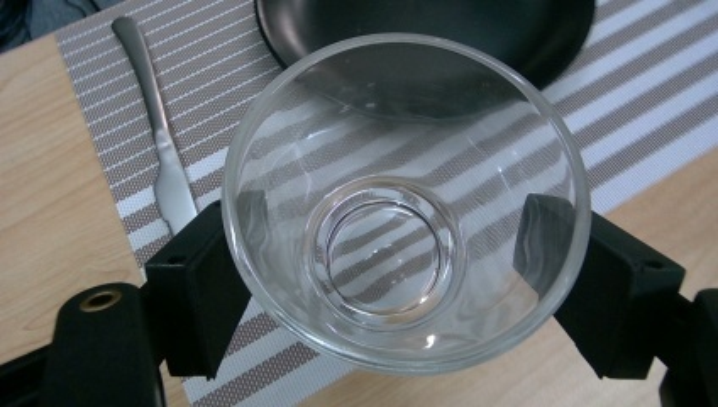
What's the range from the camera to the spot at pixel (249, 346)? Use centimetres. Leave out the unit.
19.4
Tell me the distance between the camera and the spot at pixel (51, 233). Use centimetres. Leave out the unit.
22.2
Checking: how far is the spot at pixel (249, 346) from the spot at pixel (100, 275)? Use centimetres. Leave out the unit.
10.0
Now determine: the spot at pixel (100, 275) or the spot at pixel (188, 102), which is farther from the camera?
spot at pixel (188, 102)
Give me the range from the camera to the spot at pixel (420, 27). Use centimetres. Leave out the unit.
24.9
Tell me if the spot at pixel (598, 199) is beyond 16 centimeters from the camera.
yes
